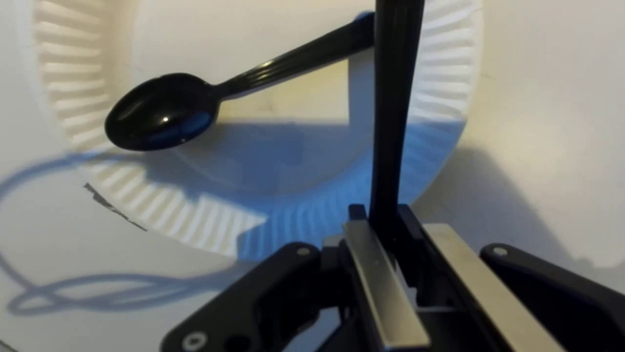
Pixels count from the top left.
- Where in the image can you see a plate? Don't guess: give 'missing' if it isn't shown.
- (73, 73)
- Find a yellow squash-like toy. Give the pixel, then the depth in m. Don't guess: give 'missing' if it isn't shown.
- missing
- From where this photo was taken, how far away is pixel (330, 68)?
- Estimated at 0.193 m.
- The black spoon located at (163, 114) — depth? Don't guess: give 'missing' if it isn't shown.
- 0.177 m.
